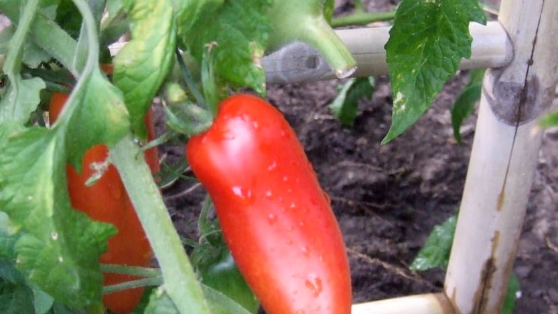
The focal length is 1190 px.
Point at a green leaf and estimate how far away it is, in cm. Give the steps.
Pixel: (45, 216)
Edges: (7, 126), (85, 305)
Apparent span = √((85 - 7)² + (305 - 126)²) = 195 px
Real span ≈ 6.7 cm
Distance = focal length × real span / apparent span = 1190 × 6.7 / 195 = 40.9 cm
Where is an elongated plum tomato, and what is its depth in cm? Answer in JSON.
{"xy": [279, 226], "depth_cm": 43.1}
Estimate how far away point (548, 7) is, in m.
0.621
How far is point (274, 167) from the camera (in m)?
0.433
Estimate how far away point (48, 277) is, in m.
0.417
